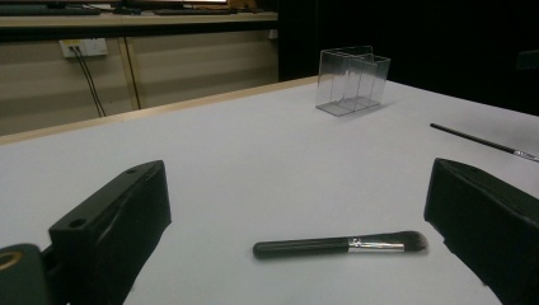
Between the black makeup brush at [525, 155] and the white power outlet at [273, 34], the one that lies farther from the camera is the white power outlet.
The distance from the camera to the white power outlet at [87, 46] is 121 cm.
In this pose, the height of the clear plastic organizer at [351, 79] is 10 cm.
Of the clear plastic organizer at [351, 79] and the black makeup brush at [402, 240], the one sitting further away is the clear plastic organizer.
